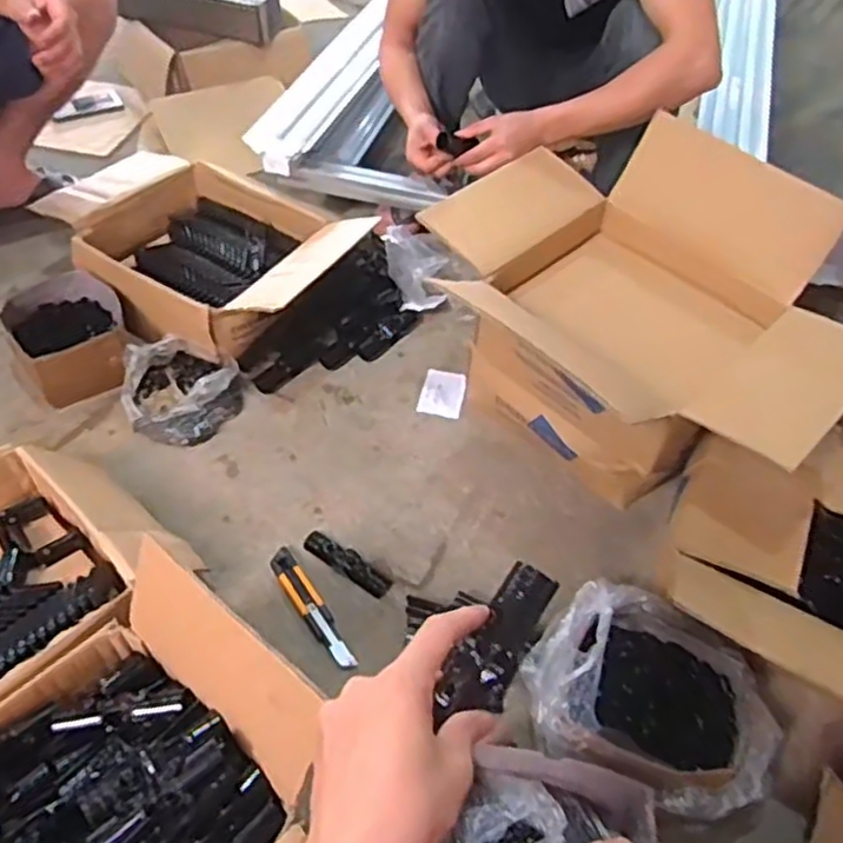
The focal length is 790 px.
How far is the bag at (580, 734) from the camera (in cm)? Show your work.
Endpoints: (520, 666), (768, 789)
Physical size ≈ 30.8 cm
Apparent size = √((768 - 520)² + (789 - 666)²) = 277 px
Distance = focal length · physical size / apparent size = 790 · 30.8 / 277 = 87.8 cm
